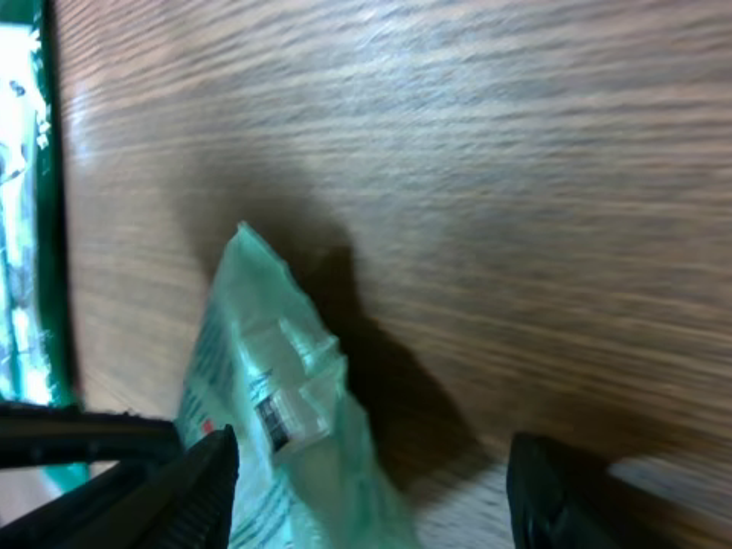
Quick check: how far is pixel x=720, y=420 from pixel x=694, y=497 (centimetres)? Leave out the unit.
1.4
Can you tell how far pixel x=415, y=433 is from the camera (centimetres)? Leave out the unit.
11.4
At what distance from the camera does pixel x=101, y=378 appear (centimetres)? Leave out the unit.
25.0
